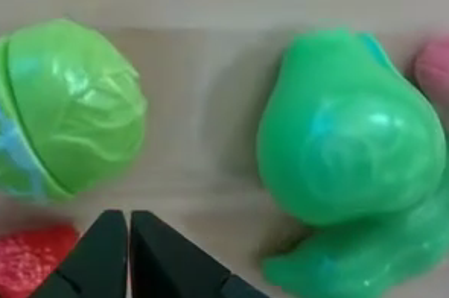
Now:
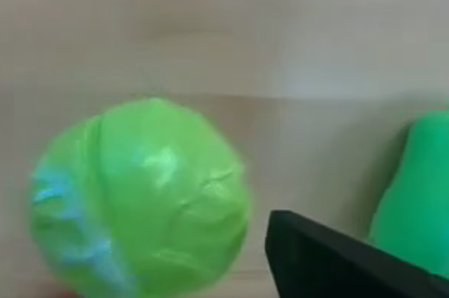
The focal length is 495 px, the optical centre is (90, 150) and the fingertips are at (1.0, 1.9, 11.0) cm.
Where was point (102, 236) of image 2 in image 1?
[10, 124]
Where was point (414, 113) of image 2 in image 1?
[289, 39]
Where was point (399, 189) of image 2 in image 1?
[273, 95]
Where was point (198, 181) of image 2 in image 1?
[91, 76]
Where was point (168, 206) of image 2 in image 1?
[65, 96]
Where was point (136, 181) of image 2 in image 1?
[37, 78]
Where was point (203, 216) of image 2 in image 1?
[95, 105]
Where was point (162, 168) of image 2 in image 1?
[59, 67]
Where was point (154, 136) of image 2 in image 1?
[53, 44]
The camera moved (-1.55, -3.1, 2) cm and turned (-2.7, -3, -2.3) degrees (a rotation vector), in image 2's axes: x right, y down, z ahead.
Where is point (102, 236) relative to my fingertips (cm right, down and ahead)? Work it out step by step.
In image 1: (10, 124)
Lens distortion: small
Corrected for the turn = (10, 124) rotated by (2.7, 3, 2.3) degrees = (38, 98)
Shift in y = 98 - 236 = -138 px
Pixels from centre = 98 - 150 = -52 px
Depth = (focal length × move down - pixels from centre × move ahead) / shift = (495 × (-3.1) - (-52) × 2) / (-138) = (-1534.5 - (-104)) / (-138) = -1430.5 / (-138) = 10.4 cm
Right of the camera = (x - centre x) × depth / focal length = (102 - 90) × 10.4 / 495 = 0.3 cm
Down from the camera = (y - centre y) × depth / focal length = (236 - 150) × 10.4 / 495 = 1.8 cm
Offset = (right, down, depth) - fingertips = (0.3, 1.8, 10.4) - (1.0, 1.9, 11.0) = (-0.7, -0.1, -0.6) cm
Is that point where the fingertips would close? yes
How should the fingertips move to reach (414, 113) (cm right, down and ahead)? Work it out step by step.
In image 1: (289, 39)
Lens distortion: small
Corrected for the turn = (289, 39) rotated by (2.7, 3, 2.3) degrees = (327, 20)
Shift in y = 20 - 113 = -93 px
Pixels from centre = 20 - 150 = -130 px
Depth = (focal length × move down - pixels from centre × move ahead) / shift = (495 × (-3.1) - (-130) × 2) / (-93) = (-1534.5 - (-260)) / (-93) = -1274.5 / (-93) = 13.7 cm
Right of the camera = (x - centre x) × depth / focal length = (414 - 90) × 13.7 / 495 = 9.0 cm
Down from the camera = (y - centre y) × depth / focal length = (113 - 150) × 13.7 / 495 = -1.0 cm
Offset = (right, down, depth) - fingertips = (9.0, -1.0, 13.7) - (1.0, 1.9, 11.0) = (8.0, -2.9, 2.7) cm
Is that point where the fingertips would close? no
